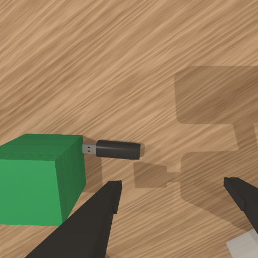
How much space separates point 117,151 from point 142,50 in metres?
0.083

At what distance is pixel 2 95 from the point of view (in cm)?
16.0

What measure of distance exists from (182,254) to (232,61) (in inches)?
7.87

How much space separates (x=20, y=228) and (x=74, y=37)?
19.9 cm

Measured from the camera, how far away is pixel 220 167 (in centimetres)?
16.0

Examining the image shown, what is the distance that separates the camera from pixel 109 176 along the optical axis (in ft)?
0.567

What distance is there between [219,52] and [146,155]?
0.103 meters

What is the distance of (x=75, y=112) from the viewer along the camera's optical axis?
0.158m

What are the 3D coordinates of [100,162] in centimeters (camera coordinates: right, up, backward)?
(-2.6, -3.1, -16.9)

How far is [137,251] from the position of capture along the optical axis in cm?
19.7

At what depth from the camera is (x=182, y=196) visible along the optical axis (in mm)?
172

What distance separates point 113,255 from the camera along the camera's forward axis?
0.201m

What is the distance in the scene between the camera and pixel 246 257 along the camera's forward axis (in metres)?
0.160

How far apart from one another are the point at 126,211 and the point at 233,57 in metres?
0.170

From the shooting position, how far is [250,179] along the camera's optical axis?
0.160 meters

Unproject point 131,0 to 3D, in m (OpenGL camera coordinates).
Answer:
(0.002, 0.093, -0.130)

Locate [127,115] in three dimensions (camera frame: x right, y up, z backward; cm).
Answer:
(-0.1, 1.2, -15.4)
